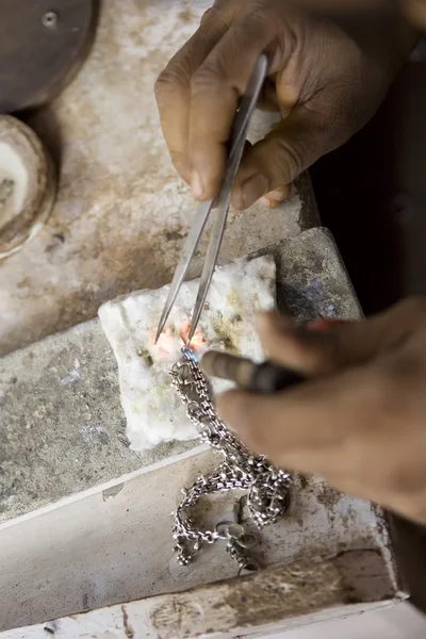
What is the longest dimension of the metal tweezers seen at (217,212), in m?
0.150m.

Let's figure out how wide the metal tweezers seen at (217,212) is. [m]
0.012m.

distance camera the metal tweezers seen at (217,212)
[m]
0.451m.

